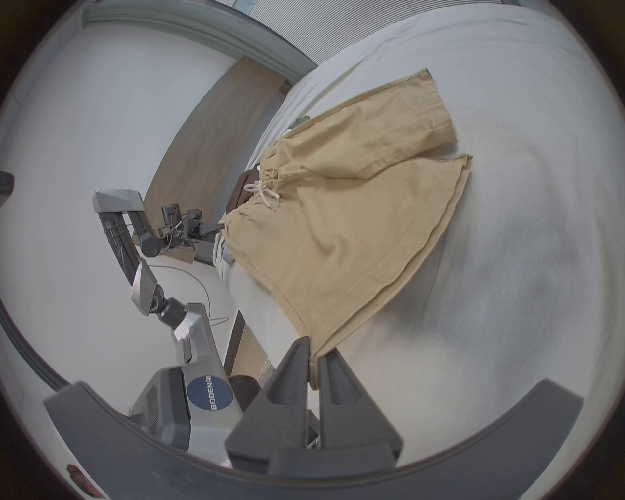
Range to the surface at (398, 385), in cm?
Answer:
About 12.8 cm
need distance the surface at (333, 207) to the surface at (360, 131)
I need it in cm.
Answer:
About 17.2 cm
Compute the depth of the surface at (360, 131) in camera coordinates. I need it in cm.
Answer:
About 26.8 cm
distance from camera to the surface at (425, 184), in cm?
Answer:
About 13.4 cm
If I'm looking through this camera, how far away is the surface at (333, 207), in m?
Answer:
About 0.243 m
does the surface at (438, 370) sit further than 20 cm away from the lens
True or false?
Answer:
False
